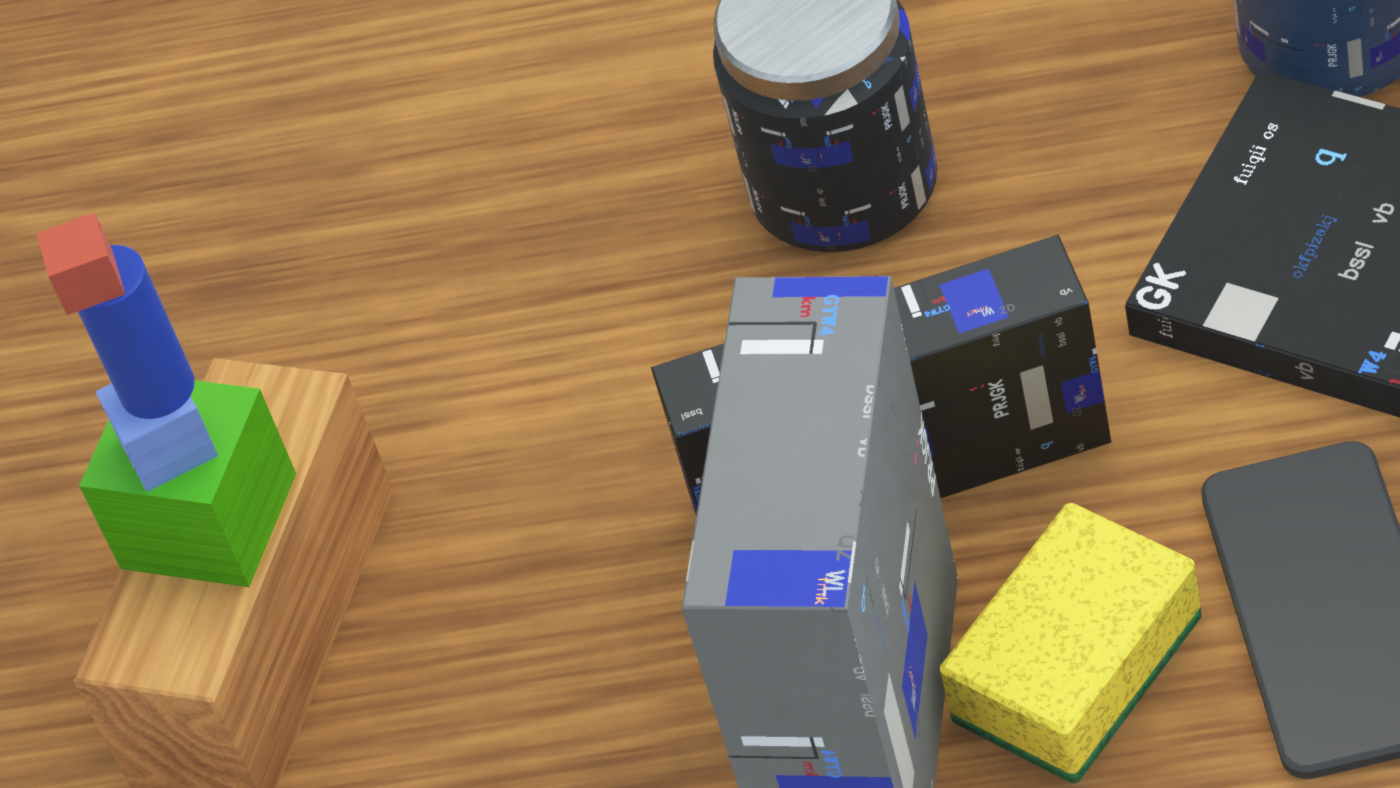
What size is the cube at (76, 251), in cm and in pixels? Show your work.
Physical size ~ 3.1 cm
Edge pixels: (66, 223), (95, 304)
Apparent size = sqrt((95 - 66)**2 + (304 - 223)**2) = 86 px
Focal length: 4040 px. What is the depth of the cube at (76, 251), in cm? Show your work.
Depth = focal length * physical size / apparent size = 4040 * 3.1 / 86 = 145.6 cm
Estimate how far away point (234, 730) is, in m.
1.561
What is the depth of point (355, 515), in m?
1.653
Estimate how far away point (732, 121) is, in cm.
168.7
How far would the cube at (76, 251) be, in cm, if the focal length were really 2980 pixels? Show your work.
Depth = focal length * physical size / apparent size = 2980 * 3.1 / 86 = 107.4 cm
